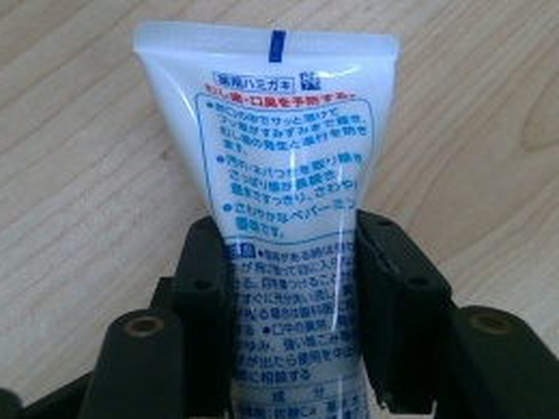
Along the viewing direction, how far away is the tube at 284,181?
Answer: 0.087m
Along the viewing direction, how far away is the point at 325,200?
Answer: 0.088m
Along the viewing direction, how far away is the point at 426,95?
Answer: 0.136m
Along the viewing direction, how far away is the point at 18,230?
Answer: 0.115m
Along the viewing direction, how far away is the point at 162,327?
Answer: 0.068m
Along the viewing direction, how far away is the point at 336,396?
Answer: 0.083m
